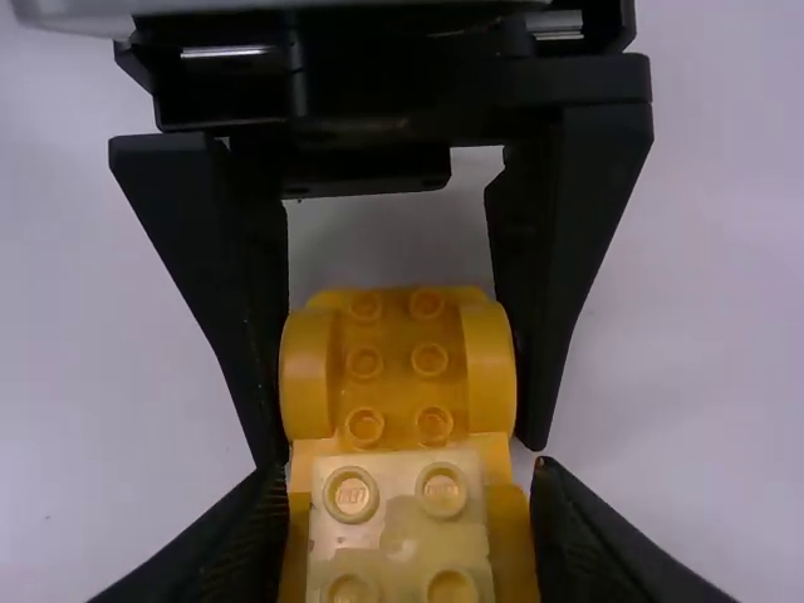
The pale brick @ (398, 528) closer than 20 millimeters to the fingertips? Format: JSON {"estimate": true}
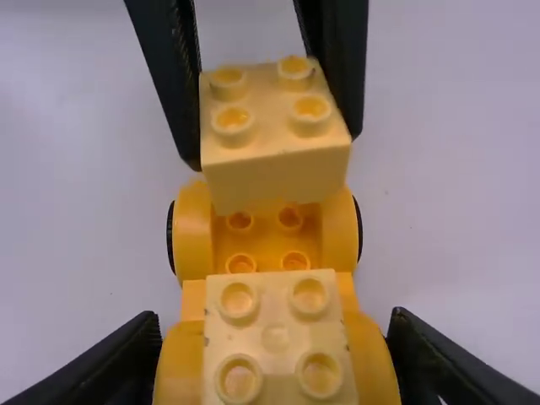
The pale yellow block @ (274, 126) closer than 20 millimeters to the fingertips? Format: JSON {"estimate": false}
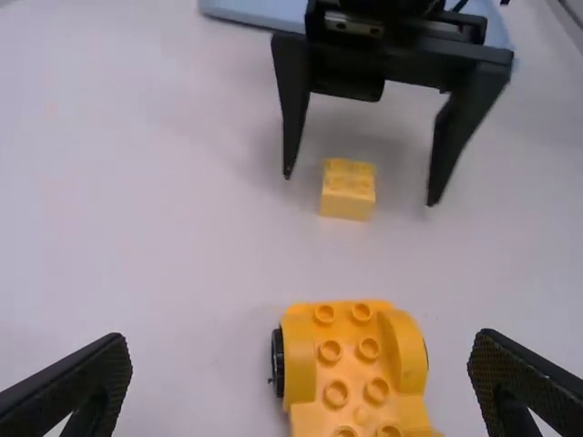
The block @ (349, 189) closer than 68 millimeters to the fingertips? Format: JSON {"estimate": false}
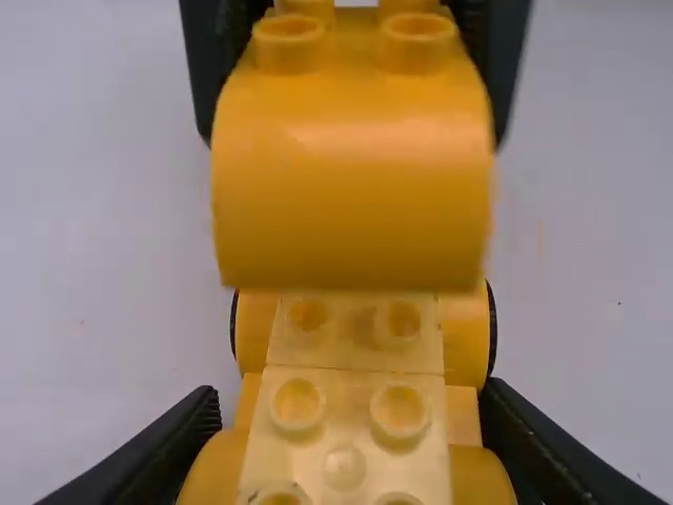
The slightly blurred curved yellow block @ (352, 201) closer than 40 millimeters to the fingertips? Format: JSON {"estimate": false}
